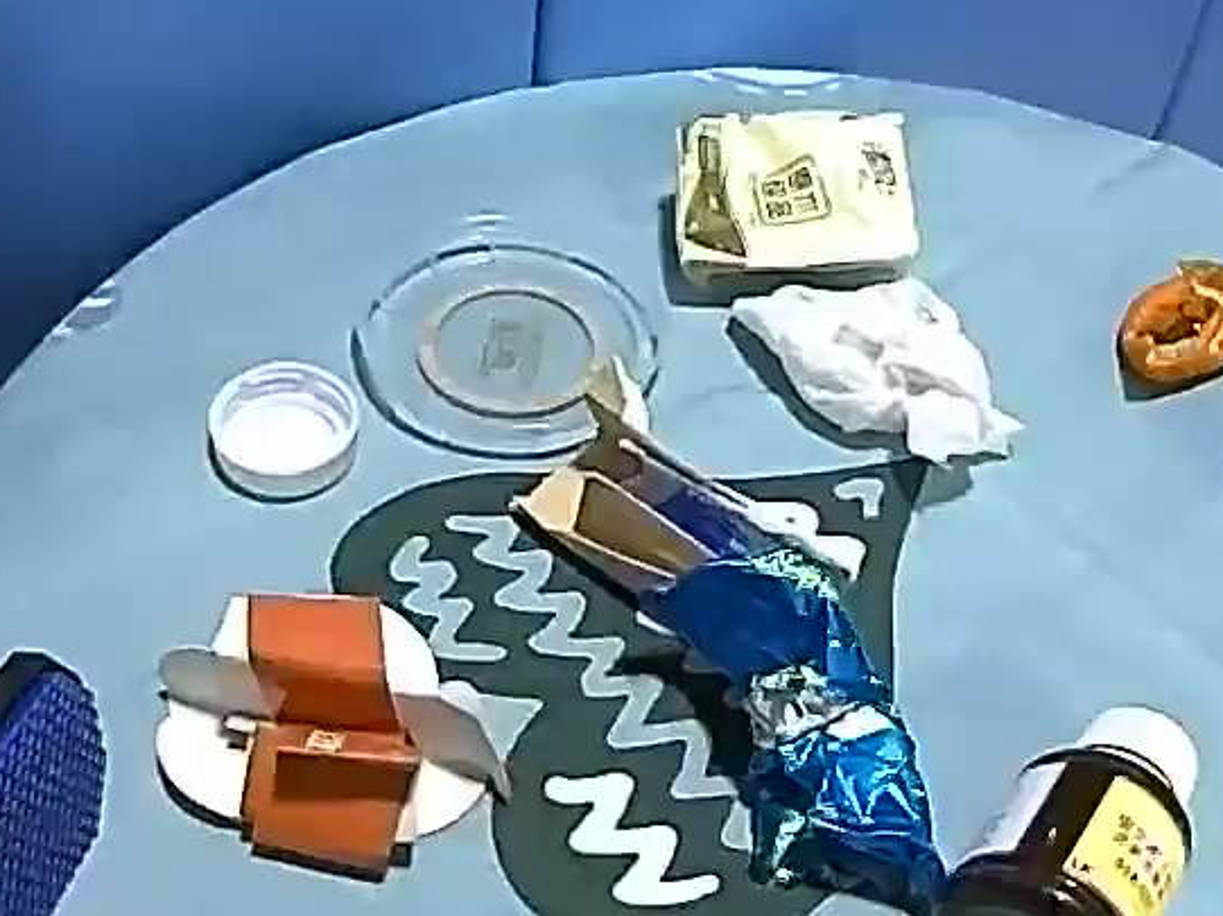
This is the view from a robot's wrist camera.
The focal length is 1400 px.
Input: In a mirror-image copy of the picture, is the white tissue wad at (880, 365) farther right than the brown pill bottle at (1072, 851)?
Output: Yes
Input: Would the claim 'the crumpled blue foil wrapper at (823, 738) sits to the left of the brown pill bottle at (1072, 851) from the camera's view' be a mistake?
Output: No
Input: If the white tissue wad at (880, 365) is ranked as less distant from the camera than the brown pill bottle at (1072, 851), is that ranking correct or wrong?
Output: Wrong
